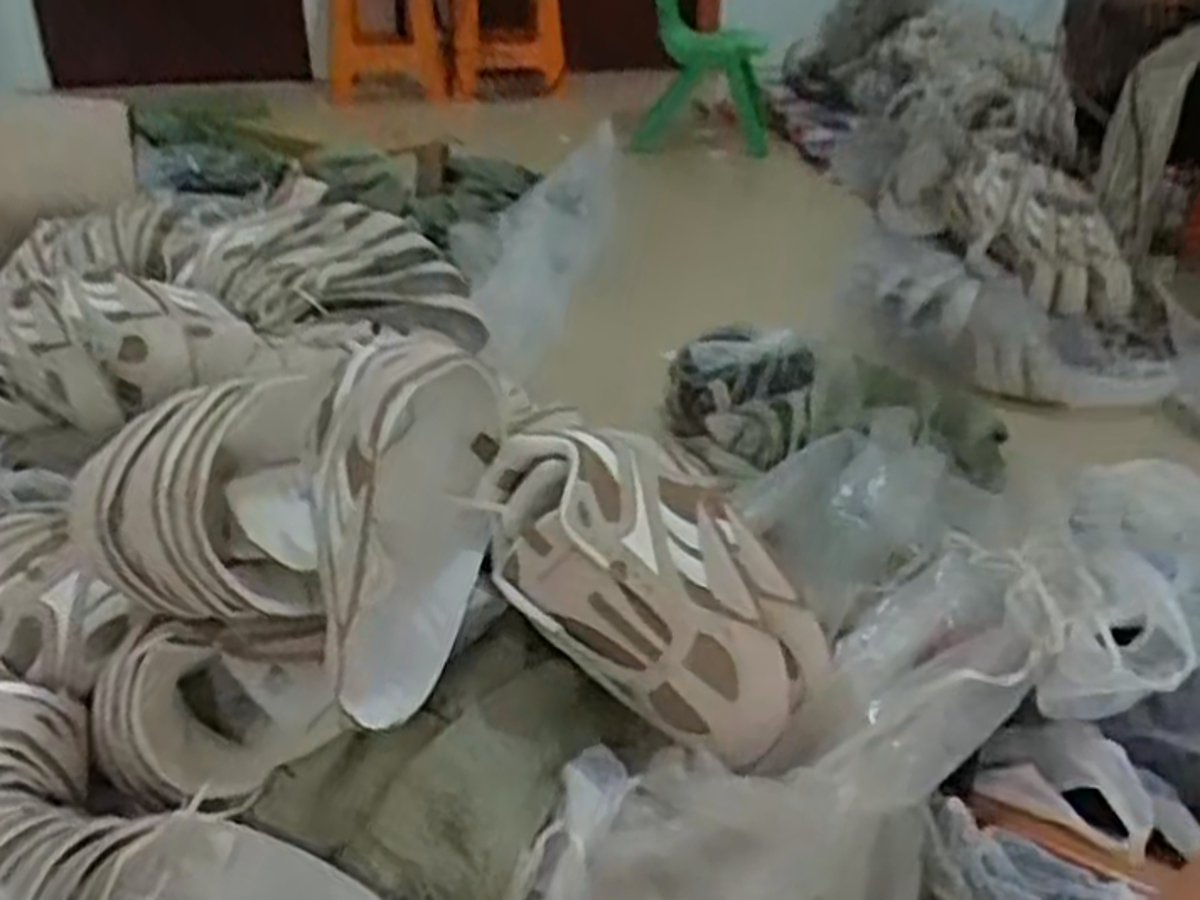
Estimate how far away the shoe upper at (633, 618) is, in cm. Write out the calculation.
Edge pixels: (499, 446), (812, 697)
Real span ≈ 29.4 cm
Span in pixels = √((812 - 499)² + (697 - 446)²) = 401 px
Focal length ≈ 1130 px
Distance = focal length × real span / span in pixels = 1130 × 29.4 / 401 = 82.8 cm
